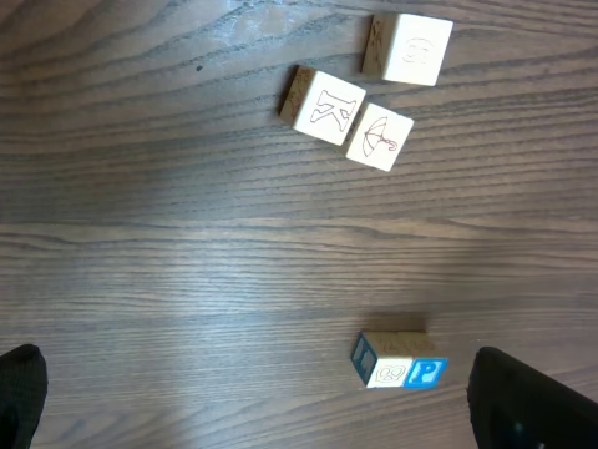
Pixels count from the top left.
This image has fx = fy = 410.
Taking error as where the robot ended minus where it should be, in image x increasing rightward: if it should be at the blue-P block seen at x=422, y=378 but ended at the pale block seen at x=323, y=99, is the error positive or negative?
Answer: negative
Once the photo is flipped top to bottom, which side of the frame holds the blue-P block seen at x=422, y=378, left or right?
Answer: right
